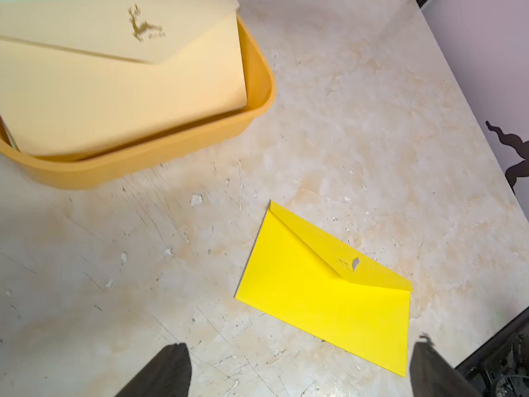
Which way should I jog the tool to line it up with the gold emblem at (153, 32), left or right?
Left
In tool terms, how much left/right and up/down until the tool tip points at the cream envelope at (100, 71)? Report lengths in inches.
Left 6.1 inches, up 2.3 inches
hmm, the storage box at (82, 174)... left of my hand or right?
Left
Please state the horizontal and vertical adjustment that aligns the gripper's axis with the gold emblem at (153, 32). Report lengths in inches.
Left 4.8 inches, up 3.4 inches
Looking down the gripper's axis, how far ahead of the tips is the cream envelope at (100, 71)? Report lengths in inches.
7.7 inches
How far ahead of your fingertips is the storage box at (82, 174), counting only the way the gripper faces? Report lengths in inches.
5.6 inches
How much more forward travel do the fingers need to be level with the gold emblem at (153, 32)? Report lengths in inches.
9.1 inches
